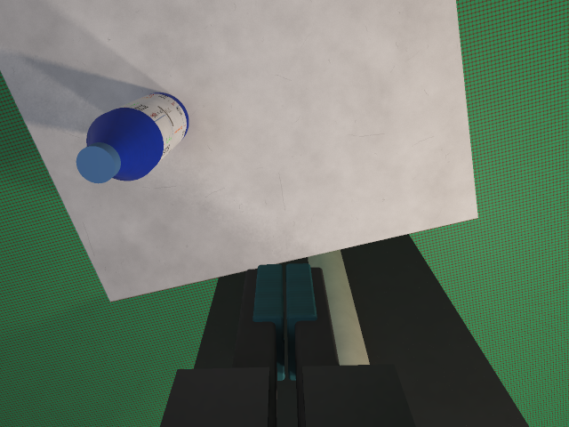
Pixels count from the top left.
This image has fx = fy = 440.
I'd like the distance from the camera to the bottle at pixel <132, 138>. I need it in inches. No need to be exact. 15 inches
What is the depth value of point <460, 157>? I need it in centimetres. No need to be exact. 54 centimetres
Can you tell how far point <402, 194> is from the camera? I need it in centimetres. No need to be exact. 56 centimetres
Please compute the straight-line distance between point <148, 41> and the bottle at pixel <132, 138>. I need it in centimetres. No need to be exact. 18 centimetres
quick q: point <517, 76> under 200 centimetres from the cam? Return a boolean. True
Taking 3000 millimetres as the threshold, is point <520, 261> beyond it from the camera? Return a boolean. False
